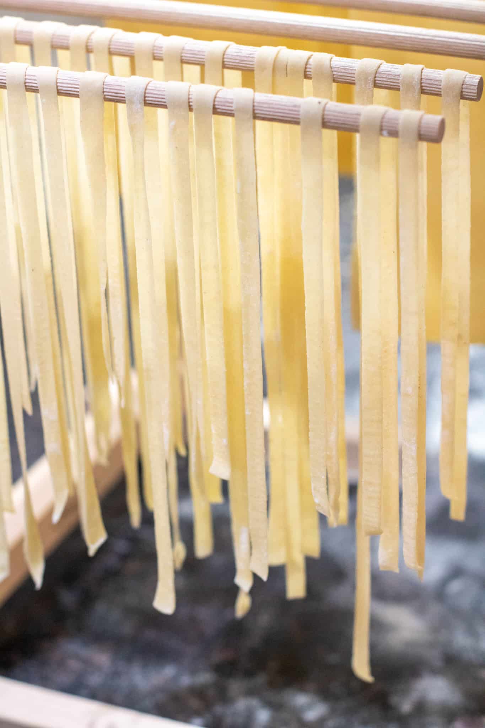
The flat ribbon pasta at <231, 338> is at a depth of 0.538 m.
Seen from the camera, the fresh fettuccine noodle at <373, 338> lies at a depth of 0.497 m.
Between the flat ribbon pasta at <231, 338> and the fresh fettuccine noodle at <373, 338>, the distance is 0.071 m.
